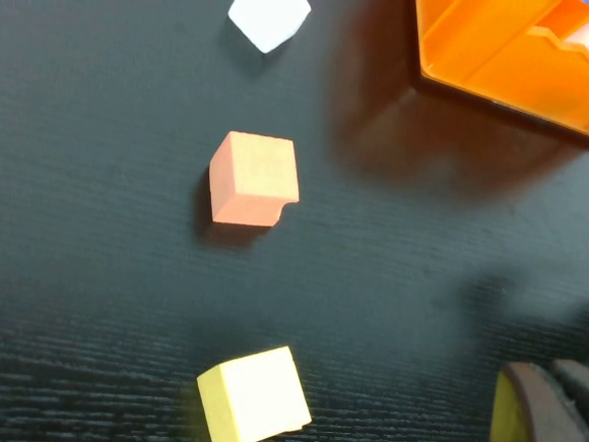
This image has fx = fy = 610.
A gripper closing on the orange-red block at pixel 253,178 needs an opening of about 5 centimetres.
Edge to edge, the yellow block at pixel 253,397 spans 5 centimetres.
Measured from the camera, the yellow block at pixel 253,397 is 28 centimetres away.
